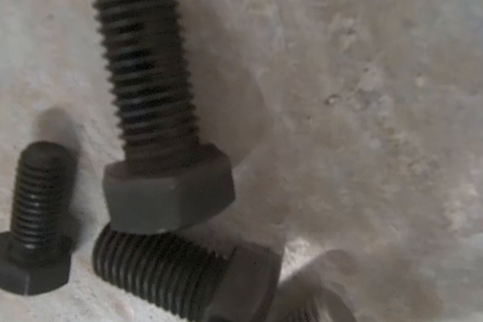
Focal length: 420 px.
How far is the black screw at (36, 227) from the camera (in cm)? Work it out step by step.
Real size: about 3.4 cm
Endpoints: (23, 294), (53, 143)
Size in the image = sqrt((53 - 23)^2 + (294 - 143)^2) = 154 px
Depth = focal length * real size / size in the image = 420 * 3.4 / 154 = 9.3 cm
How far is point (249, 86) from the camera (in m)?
0.086
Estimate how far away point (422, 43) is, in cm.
7.7
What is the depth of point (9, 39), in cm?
9.2
